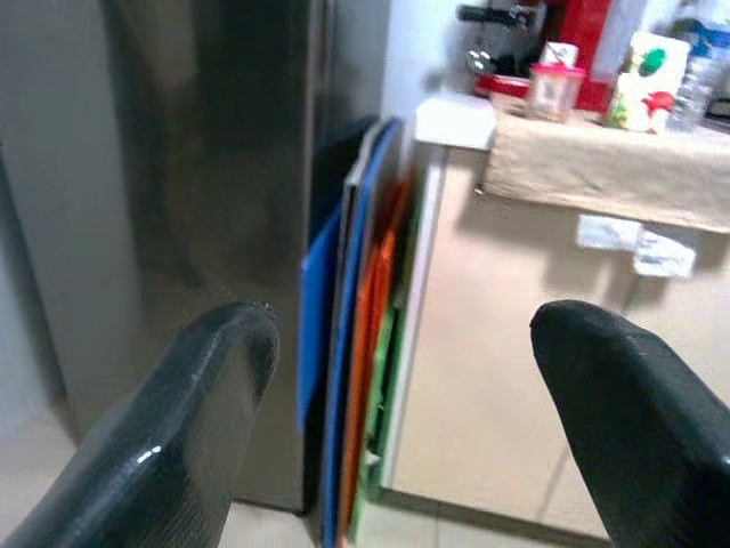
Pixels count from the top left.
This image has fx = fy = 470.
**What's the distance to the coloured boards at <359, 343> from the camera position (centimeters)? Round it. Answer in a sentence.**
The distance between the lens and the coloured boards at <359, 343> is 63 cm.

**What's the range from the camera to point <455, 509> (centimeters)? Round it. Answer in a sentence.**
The camera sees point <455, 509> at a depth of 95 cm.

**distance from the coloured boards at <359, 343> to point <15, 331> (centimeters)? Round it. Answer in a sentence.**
The distance of the coloured boards at <359, 343> from point <15, 331> is about 79 cm.

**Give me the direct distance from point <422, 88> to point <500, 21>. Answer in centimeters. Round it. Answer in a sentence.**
The real-world distance between point <422, 88> and point <500, 21> is approximately 23 cm.

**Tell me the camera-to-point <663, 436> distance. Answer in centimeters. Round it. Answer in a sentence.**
The camera sees point <663, 436> at a depth of 6 cm.

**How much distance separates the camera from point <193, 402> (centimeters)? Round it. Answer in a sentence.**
In this image, the depth of point <193, 402> is roughly 6 cm.

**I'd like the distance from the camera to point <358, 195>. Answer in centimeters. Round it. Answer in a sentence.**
Point <358, 195> appears at a camera distance of 53 cm.

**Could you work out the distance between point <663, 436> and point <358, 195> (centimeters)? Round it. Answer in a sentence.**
The real-world distance between point <663, 436> and point <358, 195> is approximately 48 cm.

